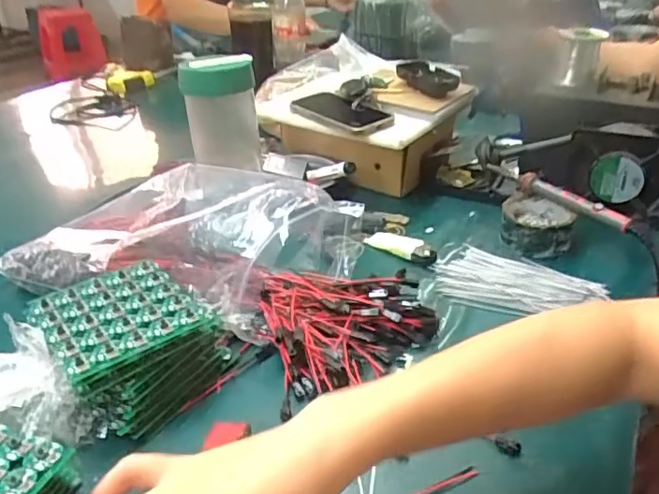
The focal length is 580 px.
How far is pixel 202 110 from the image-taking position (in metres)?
0.680

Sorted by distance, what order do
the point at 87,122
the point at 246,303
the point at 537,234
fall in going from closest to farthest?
the point at 246,303 < the point at 537,234 < the point at 87,122

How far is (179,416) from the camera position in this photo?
46.4 centimetres

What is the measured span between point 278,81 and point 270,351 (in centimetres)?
60.2

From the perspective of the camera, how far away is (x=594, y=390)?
1.133 feet

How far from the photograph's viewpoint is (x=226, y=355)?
1.711ft

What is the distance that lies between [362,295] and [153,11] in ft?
4.675

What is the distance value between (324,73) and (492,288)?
0.551 meters

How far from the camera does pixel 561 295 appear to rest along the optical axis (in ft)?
1.910

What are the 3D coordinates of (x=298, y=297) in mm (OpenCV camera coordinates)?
(-30, 49, 559)

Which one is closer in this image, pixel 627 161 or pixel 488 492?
pixel 488 492

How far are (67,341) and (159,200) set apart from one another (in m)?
0.241

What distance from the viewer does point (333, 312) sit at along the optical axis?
0.543 meters

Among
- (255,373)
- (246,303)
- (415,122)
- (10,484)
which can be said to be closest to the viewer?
(10,484)

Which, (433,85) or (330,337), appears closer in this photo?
(330,337)

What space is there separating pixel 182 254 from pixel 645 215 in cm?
56.5

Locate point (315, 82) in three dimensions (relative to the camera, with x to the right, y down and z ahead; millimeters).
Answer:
(-23, -278, 974)

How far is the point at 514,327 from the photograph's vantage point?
1.206ft

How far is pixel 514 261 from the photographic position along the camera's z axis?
2.107ft

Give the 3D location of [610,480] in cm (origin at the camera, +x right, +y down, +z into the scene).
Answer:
(19.9, 16.6, 40.2)

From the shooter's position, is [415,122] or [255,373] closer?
[255,373]

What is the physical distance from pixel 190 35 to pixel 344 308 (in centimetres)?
102.4

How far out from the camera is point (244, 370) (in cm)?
51.2
